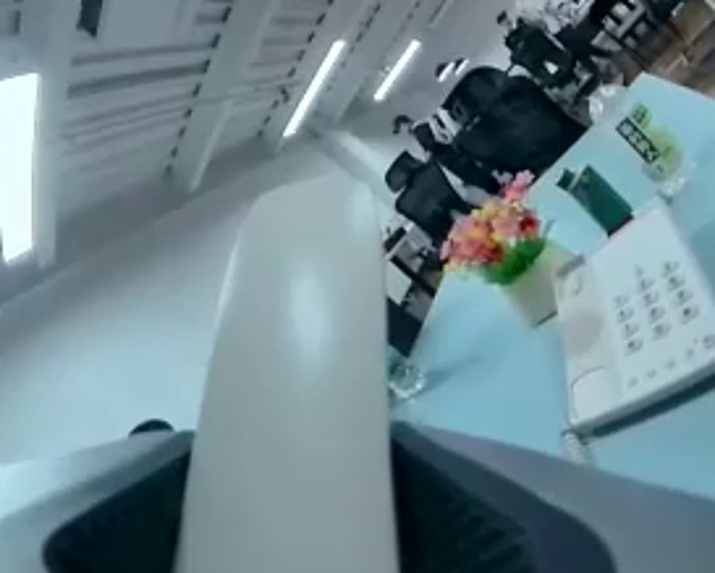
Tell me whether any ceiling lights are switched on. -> Yes, they are lit
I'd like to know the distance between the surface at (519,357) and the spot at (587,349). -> 0.19 meters.
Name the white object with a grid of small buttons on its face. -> A telephone
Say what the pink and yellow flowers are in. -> A white pot
